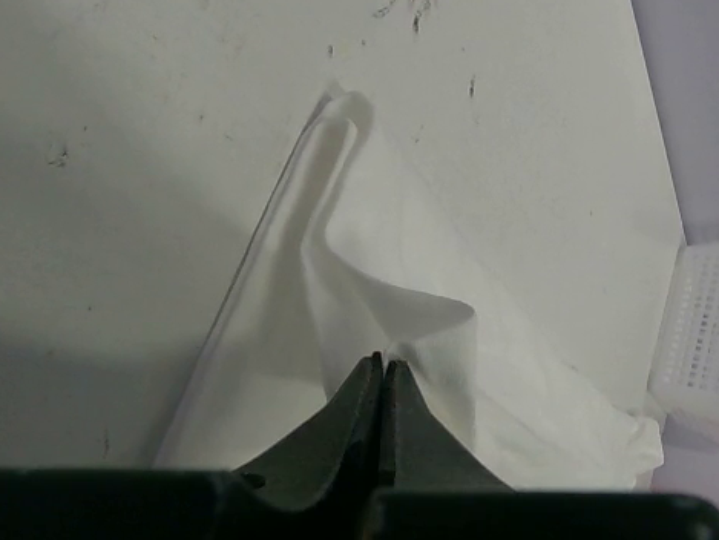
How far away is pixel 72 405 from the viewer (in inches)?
5.31

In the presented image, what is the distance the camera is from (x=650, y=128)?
51.8 cm

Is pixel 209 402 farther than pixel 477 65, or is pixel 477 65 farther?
pixel 477 65

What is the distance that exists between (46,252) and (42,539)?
0.351ft

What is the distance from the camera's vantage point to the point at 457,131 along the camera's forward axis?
0.823ft

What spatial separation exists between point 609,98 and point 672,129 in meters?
0.186

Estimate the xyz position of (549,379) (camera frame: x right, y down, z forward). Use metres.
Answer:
(0.124, 0.071, 0.379)

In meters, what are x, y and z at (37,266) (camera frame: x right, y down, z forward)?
(-0.065, -0.001, 0.126)

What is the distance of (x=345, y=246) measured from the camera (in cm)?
19.2

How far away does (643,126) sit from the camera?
0.493 metres

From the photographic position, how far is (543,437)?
377mm

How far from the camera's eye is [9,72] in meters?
0.118

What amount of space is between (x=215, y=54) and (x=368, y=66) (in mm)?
62

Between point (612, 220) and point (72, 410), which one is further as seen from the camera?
point (612, 220)

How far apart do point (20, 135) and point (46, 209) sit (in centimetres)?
1.5

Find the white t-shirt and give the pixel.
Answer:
(428, 283)

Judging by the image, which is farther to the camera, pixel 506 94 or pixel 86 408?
pixel 506 94

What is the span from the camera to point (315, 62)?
181 millimetres
